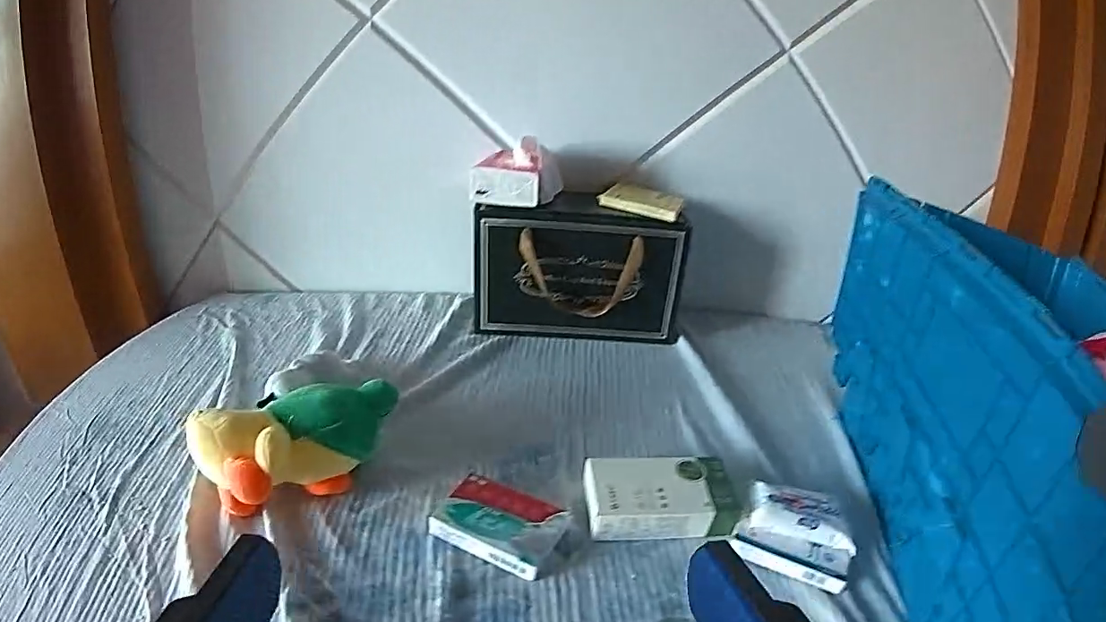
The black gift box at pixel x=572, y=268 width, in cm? That'd be about 19.5 cm.
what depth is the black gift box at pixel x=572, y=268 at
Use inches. It's 27.2 in away.
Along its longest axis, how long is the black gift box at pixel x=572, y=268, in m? I'd say 0.275 m.
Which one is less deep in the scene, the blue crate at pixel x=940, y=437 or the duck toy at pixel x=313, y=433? The blue crate sits closer.
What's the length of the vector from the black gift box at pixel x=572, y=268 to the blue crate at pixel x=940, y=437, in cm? About 48.6 cm, straight-line.
